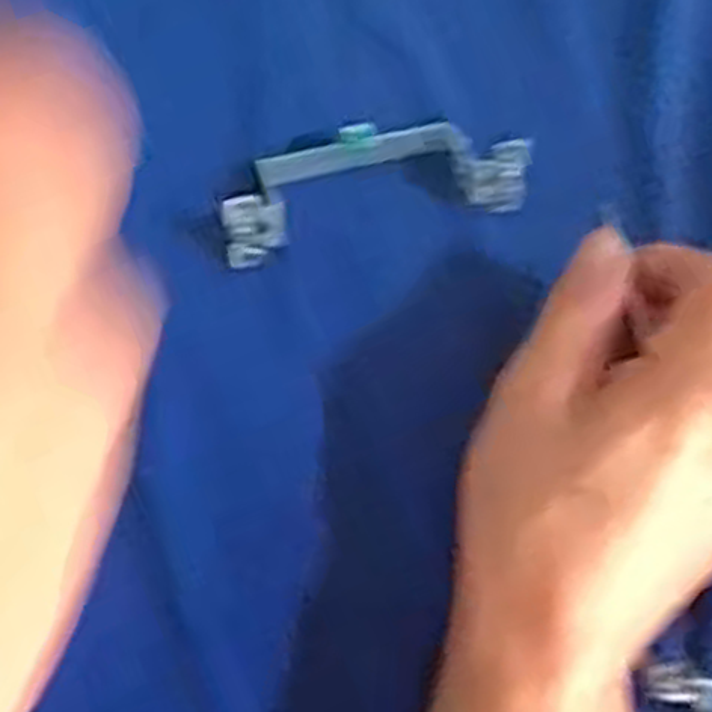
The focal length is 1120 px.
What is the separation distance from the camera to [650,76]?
433 mm

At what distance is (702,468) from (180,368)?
7.32 inches

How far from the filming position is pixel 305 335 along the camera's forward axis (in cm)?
41.2

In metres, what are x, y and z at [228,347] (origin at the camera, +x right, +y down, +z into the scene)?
(-0.047, -0.003, 0.412)

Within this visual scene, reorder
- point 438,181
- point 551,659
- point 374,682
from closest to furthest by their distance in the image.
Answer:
point 551,659 → point 374,682 → point 438,181

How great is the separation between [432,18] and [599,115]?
0.07 m

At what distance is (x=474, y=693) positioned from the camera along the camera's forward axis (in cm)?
31.0

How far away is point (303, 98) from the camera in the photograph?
0.41 meters

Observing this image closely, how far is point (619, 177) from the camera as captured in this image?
41.5 cm

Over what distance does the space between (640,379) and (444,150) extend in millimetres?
128

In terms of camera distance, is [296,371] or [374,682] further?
[296,371]

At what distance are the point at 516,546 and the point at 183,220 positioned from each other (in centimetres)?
17.1

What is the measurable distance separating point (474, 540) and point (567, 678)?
0.134 feet

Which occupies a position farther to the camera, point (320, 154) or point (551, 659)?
point (320, 154)

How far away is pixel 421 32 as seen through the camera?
42.9cm

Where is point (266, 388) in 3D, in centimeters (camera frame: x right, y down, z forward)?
(-3.3, 1.2, 41.1)

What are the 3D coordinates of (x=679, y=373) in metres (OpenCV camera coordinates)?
(0.085, 0.004, 0.312)

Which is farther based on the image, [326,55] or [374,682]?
[326,55]

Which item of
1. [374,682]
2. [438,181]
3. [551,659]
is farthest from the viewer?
[438,181]

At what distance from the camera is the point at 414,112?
0.41 metres

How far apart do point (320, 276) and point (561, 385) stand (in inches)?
4.61

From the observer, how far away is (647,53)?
436 millimetres

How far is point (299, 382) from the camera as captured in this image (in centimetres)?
41.0
